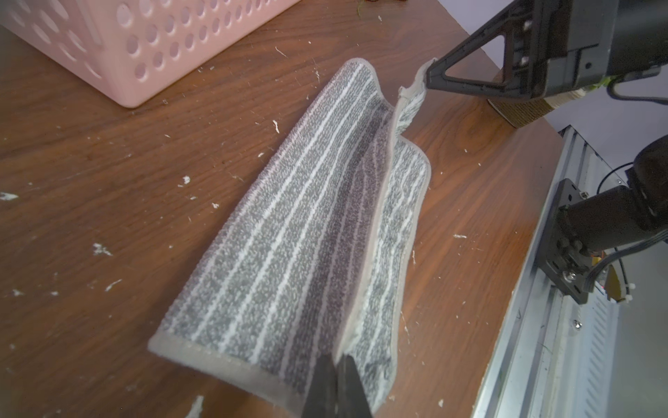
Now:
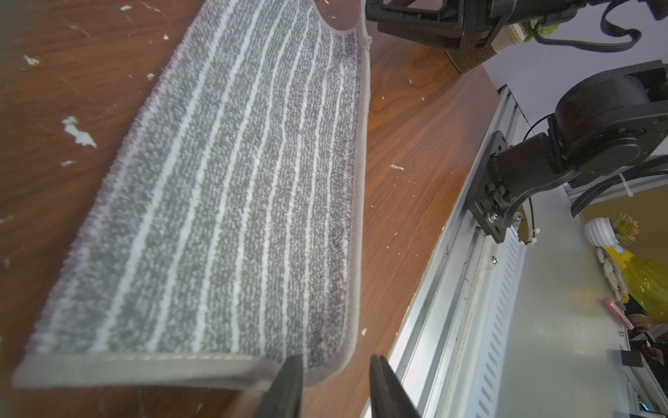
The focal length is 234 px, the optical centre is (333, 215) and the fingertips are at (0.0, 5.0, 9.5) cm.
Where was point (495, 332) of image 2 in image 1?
[588, 409]
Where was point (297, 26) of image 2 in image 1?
[362, 118]
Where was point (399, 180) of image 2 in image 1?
[462, 248]
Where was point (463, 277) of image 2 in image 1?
[541, 344]
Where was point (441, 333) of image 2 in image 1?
[521, 407]
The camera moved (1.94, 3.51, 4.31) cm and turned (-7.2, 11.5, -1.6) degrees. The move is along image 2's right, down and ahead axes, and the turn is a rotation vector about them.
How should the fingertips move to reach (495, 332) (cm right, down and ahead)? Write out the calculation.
Same point in image 1: (588, 409)
Lens distortion: small, but non-square pixels can throw off triangulation
Depth ≈ 25.3 cm
Right of the camera ≈ 17.6 cm
Down from the camera ≈ 11.8 cm
Offset = (right, down, depth) - fingertips = (17.6, 11.8, 25.3) - (0.0, 5.0, 9.5) = (17.6, 6.8, 15.8) cm
Between the fingers? no
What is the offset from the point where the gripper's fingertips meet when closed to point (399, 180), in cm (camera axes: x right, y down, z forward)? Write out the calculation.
Same point in image 1: (462, 248)
Lens distortion: small, but non-square pixels can throw off triangulation
Depth ≈ 23.1 cm
Right of the camera ≈ 6.5 cm
Down from the camera ≈ -3.3 cm
Offset = (right, down, depth) - fingertips = (6.5, -3.3, 23.1) - (0.0, 5.0, 9.5) = (6.5, -8.3, 13.6) cm
Between the fingers? no
